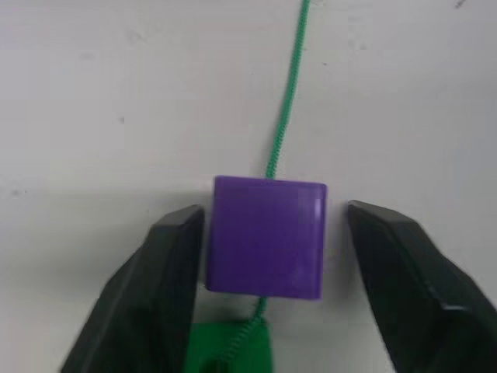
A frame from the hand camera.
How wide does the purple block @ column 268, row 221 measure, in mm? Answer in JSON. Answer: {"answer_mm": 31}
